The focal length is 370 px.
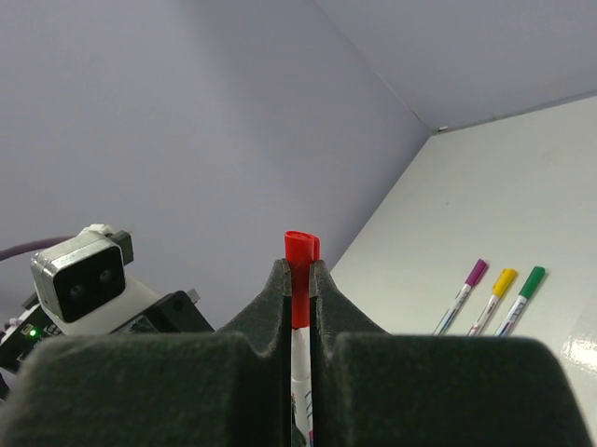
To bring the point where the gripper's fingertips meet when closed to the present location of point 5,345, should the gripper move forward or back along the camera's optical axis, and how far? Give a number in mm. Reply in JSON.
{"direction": "forward", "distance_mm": 92}

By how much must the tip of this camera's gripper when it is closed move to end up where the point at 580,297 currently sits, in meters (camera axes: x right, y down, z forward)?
(0.286, 0.056, 0.223)

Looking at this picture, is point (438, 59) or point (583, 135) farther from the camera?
point (438, 59)

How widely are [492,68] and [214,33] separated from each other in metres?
0.557

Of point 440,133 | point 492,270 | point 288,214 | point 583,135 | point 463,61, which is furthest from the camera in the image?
point 440,133

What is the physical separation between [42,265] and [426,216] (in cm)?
62.5

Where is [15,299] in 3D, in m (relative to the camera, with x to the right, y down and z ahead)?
(-0.533, 0.131, 0.666)

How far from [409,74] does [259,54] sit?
33.7 cm

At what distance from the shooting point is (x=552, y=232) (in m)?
0.452

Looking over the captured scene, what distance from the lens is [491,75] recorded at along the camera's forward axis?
2.279 feet

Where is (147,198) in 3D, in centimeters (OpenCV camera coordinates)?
(-31.9, -6.0, 74.1)

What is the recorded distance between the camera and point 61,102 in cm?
67.6

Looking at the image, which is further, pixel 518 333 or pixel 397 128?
pixel 397 128

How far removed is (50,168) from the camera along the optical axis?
0.679 meters

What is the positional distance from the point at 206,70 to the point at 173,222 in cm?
32.4

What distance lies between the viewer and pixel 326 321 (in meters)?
0.084

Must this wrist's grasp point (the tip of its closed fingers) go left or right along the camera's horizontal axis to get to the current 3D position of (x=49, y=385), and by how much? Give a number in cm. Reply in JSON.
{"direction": "left", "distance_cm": 2.2}

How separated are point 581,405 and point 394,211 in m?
0.533

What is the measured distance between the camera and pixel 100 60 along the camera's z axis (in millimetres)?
691

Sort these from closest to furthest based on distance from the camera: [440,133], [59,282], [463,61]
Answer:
1. [59,282]
2. [463,61]
3. [440,133]

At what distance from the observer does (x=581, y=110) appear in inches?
21.97

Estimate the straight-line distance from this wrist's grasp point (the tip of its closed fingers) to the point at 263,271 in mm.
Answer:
698

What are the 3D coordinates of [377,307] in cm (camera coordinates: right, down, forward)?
(12.4, 13.6, 62.6)

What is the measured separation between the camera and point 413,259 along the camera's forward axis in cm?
63.5

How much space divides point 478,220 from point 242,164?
483 millimetres

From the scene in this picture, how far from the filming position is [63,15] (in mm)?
666
